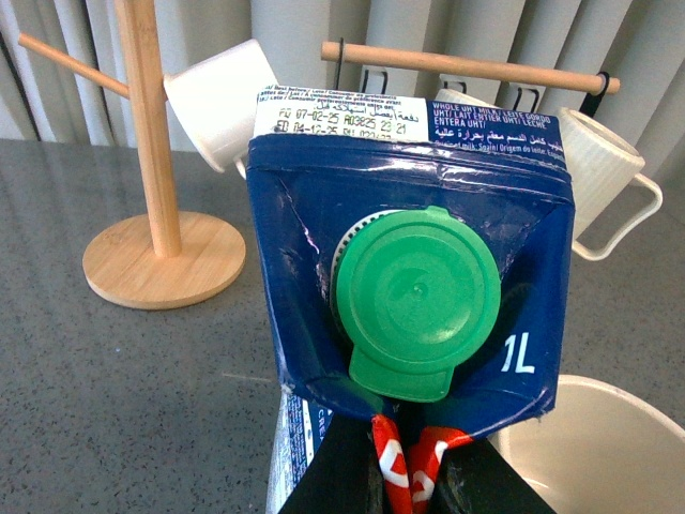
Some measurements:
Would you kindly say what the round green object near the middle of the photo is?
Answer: It is the screw cap of a milk carton.
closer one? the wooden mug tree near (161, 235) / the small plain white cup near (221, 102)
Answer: small plain white cup
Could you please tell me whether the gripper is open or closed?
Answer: Mostly closed
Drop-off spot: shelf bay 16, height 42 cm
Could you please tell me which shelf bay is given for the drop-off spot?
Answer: The drop-off spot is in shelf bay 16.
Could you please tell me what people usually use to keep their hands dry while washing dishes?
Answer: Rubber gloves
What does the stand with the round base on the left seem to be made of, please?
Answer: Light-coloured wood
